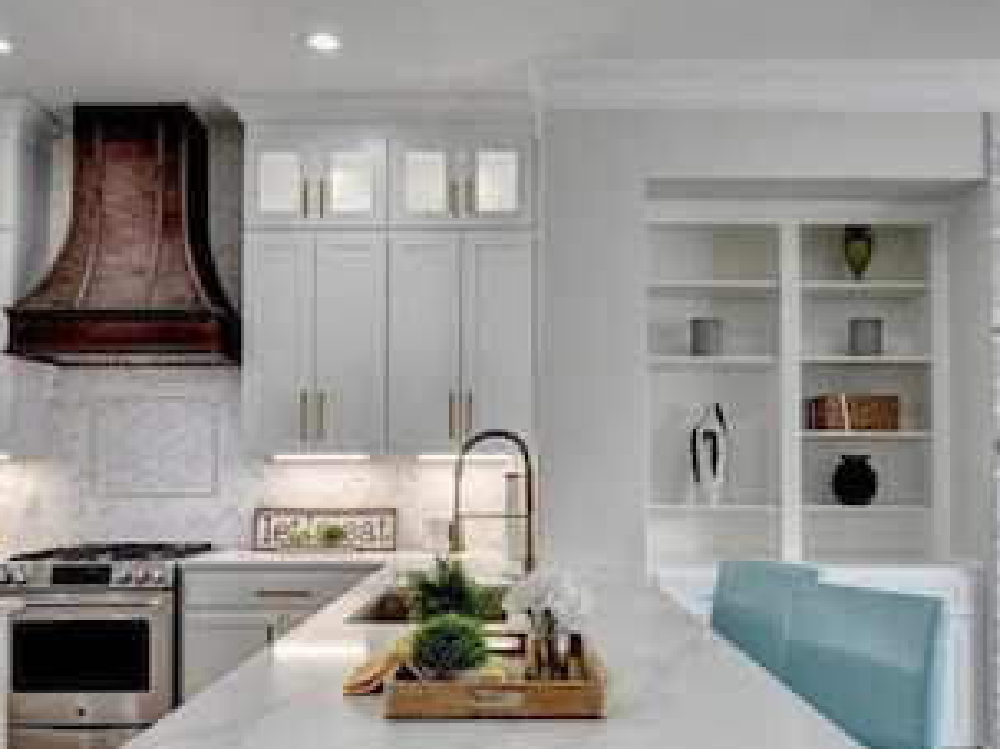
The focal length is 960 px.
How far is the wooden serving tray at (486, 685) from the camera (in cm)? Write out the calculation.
Edge pixels: (385, 683), (608, 683)
True size ≈ 33.2 cm
Apparent size = 608 - 385 = 223 px
Depth = focal length × true size / apparent size = 960 × 33.2 / 223 = 142.9 cm
